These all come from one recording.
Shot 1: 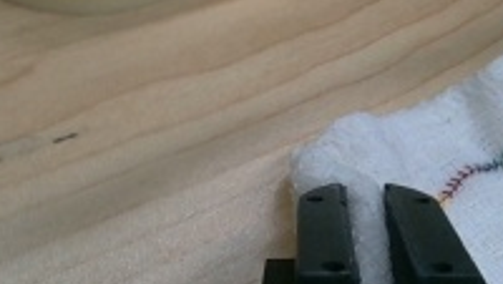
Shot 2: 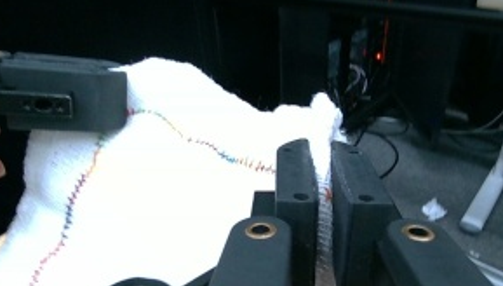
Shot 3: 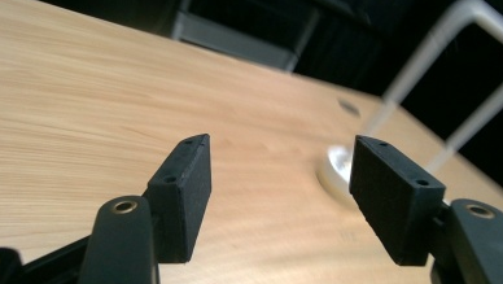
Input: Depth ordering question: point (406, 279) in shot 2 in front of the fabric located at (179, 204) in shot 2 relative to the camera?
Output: yes
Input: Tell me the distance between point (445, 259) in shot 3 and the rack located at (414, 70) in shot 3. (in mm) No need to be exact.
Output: roughly 198mm
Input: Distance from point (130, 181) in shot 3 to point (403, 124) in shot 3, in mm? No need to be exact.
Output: roughly 596mm
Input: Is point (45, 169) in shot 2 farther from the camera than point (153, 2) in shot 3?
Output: no
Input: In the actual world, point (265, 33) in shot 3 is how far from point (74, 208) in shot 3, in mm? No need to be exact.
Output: roughly 1927mm
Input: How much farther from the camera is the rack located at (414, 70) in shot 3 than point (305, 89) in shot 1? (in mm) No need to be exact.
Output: 76mm
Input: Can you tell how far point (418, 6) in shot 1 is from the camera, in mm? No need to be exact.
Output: roughly 177mm
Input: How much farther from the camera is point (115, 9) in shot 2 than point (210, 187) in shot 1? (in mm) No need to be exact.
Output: 1033mm
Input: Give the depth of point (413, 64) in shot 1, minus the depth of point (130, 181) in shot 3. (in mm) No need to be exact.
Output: -40mm
